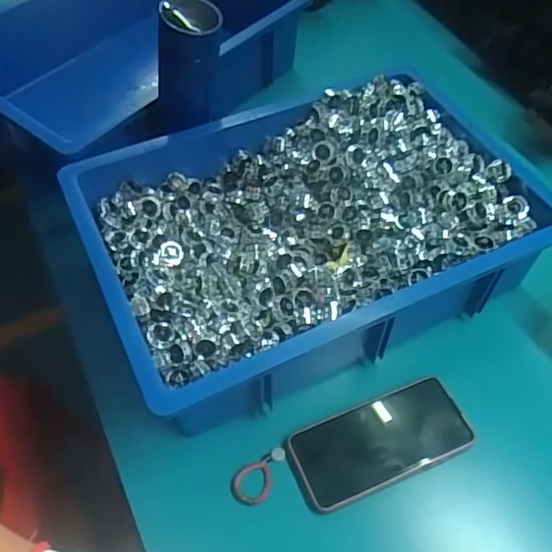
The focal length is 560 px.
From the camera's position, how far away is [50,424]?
3.752ft

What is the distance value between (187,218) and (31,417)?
71.6cm

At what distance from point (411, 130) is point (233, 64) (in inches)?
12.23

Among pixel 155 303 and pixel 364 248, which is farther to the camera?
pixel 364 248

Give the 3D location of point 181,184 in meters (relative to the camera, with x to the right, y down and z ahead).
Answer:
(-0.111, -0.108, 0.669)

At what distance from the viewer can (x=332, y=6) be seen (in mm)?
1135

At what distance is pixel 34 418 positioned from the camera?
3.738 feet

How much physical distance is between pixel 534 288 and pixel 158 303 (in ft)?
1.44

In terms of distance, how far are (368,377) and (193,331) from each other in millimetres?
203

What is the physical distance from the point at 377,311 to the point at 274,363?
0.357 feet

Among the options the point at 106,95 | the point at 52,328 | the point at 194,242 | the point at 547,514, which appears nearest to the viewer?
the point at 547,514

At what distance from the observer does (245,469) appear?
20.43 inches

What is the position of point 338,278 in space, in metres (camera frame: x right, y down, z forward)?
(0.065, 0.003, 0.584)

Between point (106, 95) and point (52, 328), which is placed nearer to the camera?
point (106, 95)

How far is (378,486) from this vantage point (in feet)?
1.66

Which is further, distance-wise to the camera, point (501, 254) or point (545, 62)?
point (545, 62)

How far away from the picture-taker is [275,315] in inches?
21.09

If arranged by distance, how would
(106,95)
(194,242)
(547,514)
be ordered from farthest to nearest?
1. (106,95)
2. (194,242)
3. (547,514)

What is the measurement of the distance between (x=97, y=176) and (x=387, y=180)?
327 mm

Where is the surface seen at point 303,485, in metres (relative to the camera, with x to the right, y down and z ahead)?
(0.026, 0.194, 0.511)

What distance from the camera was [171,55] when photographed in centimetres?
62.7

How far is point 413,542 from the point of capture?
48.1 centimetres

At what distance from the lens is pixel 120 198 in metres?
0.65
